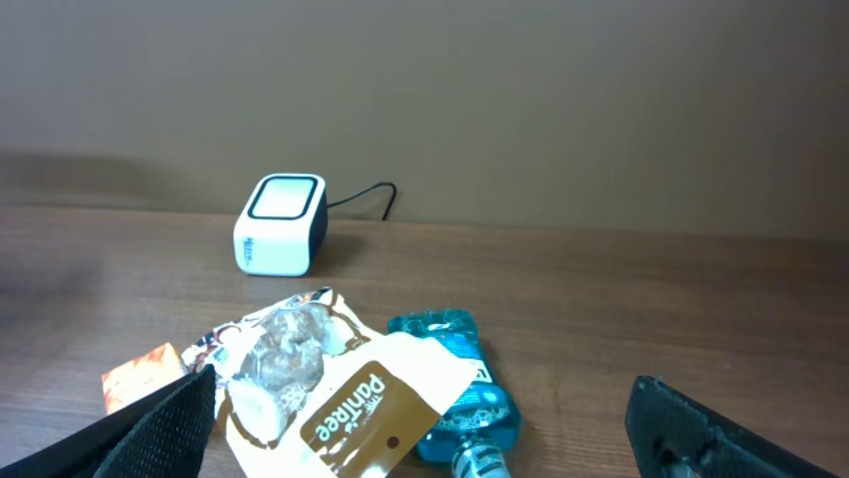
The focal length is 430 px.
Which direction, right or left, would a robot push the blue bottle to get it to the white barcode scanner? left
Compared with the white barcode scanner, is the white printed label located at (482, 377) further right or left in the photo? right
If the robot picked up the white barcode scanner and carried it over to the white printed label, would it move up or down in the image? down
Does sliding the white printed label across to the white barcode scanner bring it closer to the camera or take it farther from the camera? farther
Gripper should close in on the blue bottle. Down or up in the image? down
